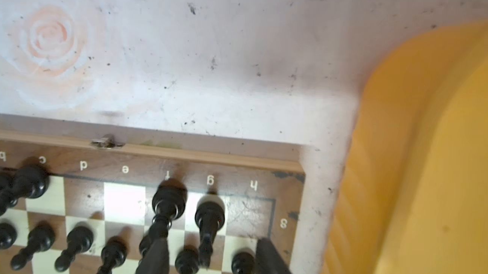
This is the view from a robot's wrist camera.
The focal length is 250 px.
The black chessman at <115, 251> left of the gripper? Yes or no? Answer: yes
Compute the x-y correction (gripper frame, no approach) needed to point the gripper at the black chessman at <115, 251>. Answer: left: 5.9 cm, then down: 5.9 cm
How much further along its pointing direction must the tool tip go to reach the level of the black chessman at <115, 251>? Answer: 4.3 cm
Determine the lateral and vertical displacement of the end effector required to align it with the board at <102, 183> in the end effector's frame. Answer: left: 6.5 cm, then down: 2.0 cm
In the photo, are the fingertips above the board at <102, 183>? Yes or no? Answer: no
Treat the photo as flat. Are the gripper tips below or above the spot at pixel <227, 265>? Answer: above
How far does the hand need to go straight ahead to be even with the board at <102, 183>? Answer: 5.7 cm
